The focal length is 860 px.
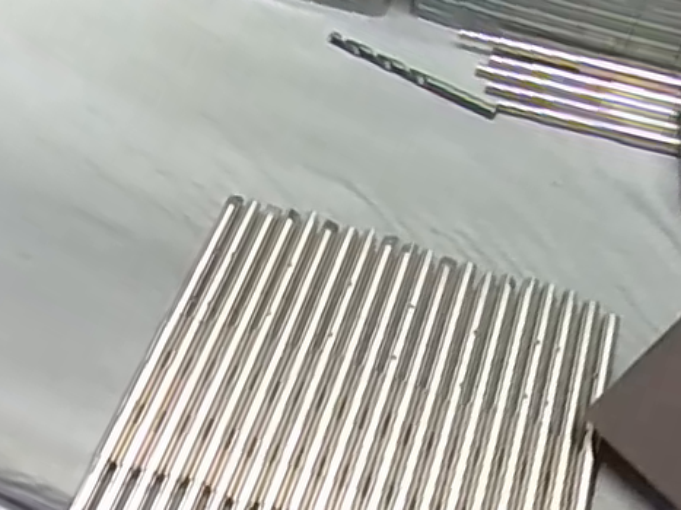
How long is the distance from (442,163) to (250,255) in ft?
0.38

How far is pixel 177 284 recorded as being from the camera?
399mm

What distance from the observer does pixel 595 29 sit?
48.9 centimetres

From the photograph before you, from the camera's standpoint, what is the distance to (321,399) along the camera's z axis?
0.37 m

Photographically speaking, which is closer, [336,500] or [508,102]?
[336,500]

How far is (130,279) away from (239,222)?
0.196 feet

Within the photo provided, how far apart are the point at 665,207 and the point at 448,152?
4.57 inches

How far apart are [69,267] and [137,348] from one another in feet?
0.19

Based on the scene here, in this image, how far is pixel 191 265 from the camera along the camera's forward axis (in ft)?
1.33

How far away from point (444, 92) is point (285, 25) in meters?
0.10

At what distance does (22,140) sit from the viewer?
0.44m

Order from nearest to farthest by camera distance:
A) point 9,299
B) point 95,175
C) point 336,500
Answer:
1. point 336,500
2. point 9,299
3. point 95,175

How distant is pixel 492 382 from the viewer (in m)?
0.39

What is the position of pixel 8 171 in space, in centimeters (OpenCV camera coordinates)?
(-16.8, -4.2, 42.8)

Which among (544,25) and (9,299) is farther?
(544,25)

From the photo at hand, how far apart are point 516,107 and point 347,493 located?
0.790ft

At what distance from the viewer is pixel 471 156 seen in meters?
0.46

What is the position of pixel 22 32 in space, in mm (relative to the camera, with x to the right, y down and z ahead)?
(-177, -124, 474)

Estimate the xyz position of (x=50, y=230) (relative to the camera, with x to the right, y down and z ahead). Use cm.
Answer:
(-14.1, -1.2, 41.3)

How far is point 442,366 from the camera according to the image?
15.21 inches

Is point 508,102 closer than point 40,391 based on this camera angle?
No

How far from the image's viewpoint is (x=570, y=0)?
0.48 m

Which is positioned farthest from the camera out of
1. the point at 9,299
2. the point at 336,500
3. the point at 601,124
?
the point at 601,124
